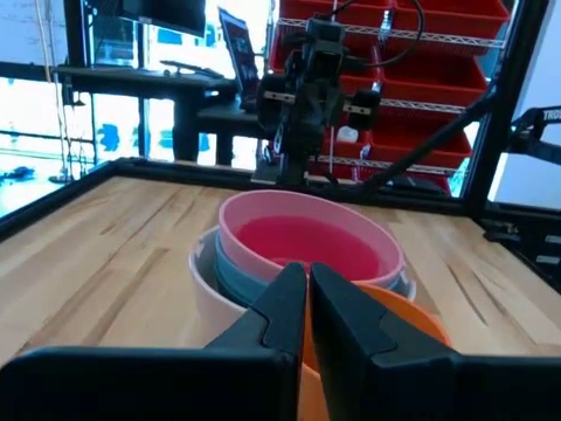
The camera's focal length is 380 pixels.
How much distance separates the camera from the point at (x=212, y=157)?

Estimated at 110.5 centimetres.

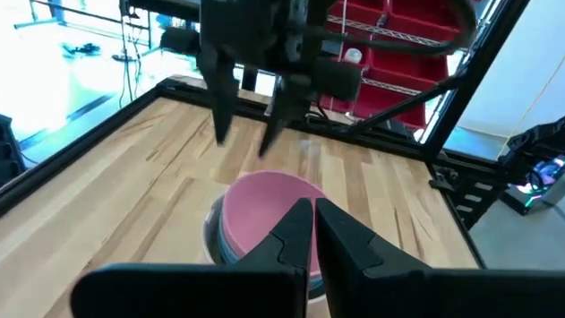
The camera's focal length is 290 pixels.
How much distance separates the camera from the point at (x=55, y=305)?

Estimated at 31.4 centimetres.

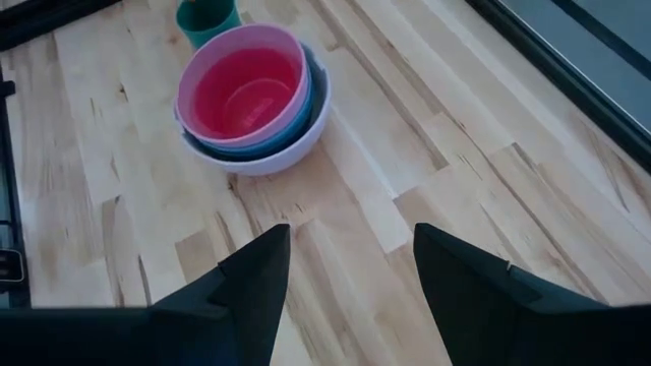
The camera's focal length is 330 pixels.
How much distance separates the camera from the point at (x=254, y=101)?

Estimated at 41.3 centimetres.

